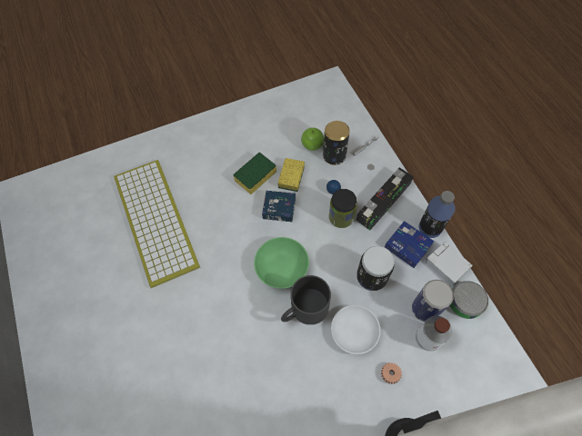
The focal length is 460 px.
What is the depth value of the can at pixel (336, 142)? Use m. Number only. 1.20
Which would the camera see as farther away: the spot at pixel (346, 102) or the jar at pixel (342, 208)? spot at pixel (346, 102)
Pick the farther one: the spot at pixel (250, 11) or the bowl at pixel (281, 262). spot at pixel (250, 11)
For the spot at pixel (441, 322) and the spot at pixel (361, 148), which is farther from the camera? spot at pixel (361, 148)
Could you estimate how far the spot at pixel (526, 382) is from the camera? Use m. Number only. 1.03
